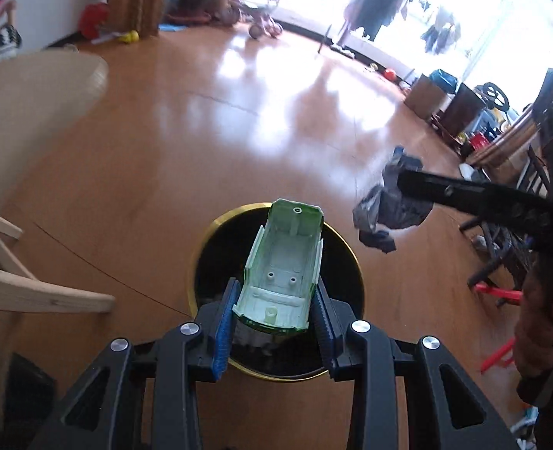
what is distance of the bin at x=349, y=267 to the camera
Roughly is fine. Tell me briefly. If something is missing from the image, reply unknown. 0.36 metres from the camera.
